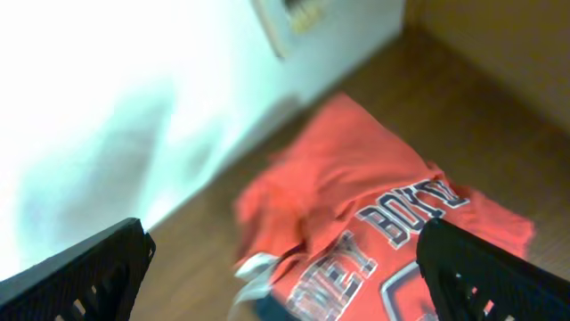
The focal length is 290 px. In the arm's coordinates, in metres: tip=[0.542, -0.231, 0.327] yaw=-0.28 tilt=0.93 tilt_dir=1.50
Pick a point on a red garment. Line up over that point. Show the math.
Red garment: at (337, 208)
Spot straight below the gripper: (335, 291)
Gap right in the picture ≈ 0.007 m
Gap up in the picture ≈ 0.069 m
Picture right, in the arm's axes = (cos(yaw), sin(yaw)) = (cos(-0.28), sin(-0.28)) = (0.961, -0.276)
Picture up, in the arm's axes = (-sin(yaw), cos(yaw)) = (0.276, 0.961)
Move = gap right · picture right + gap up · picture up = 0.007 · (0.961, -0.276) + 0.069 · (0.276, 0.961) = (0.026, 0.064) m
New position = tip + move = (0.542, -0.231) + (0.026, 0.064) = (0.568, -0.167) m
Length of the move = √(0.026² + 0.064²) = 0.069 m
Lined up before the move (within 0.02 m)? 0.069 ≥ 0.02, so no
